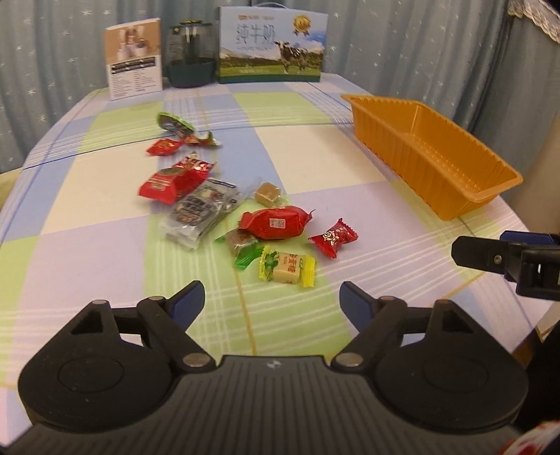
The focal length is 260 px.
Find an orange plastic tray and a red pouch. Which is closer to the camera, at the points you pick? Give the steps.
Orange plastic tray: at (465, 169), depth ≈ 36.3 cm
Red pouch: at (286, 222), depth ≈ 22.5 cm
Compare the depths: 22.5 < 36.3
Answer: red pouch
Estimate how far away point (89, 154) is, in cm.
32.6
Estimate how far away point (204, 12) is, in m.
0.587
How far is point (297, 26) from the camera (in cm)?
51.5
